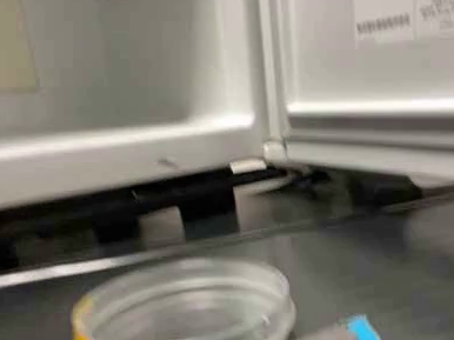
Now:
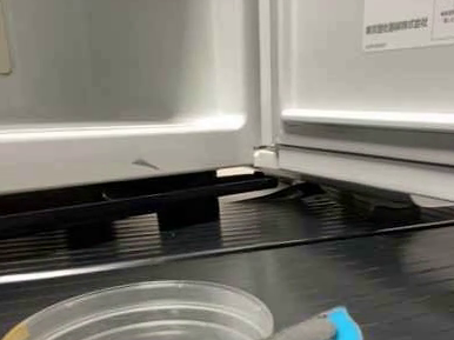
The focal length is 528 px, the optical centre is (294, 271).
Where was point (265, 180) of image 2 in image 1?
[276, 172]
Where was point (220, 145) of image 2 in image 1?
[233, 142]
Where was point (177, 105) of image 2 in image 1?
[190, 107]
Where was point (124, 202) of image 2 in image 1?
[150, 199]
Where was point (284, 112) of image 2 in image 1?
[289, 108]
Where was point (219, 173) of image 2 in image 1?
[234, 168]
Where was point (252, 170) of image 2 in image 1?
[264, 164]
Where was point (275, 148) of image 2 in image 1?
[283, 142]
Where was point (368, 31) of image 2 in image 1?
[359, 28]
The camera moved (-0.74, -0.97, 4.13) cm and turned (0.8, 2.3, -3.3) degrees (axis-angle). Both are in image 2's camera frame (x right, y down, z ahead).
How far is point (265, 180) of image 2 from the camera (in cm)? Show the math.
In image 1: (276, 172)
Lens distortion: small
Corrected for the turn = (276, 172) rotated by (-0.8, -2.3, 3.3) degrees = (260, 178)
Parallax in x = 260 - 265 = -5 px, too small to triangulate
Depth by eye: about 47.6 cm
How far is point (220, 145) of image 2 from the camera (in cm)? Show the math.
In image 1: (233, 142)
Lens distortion: small
Corrected for the turn = (233, 142) rotated by (-0.8, -2.3, 3.3) degrees = (219, 145)
Parallax in x = 219 - 220 = -1 px, too small to triangulate
Depth by eye: about 44.5 cm
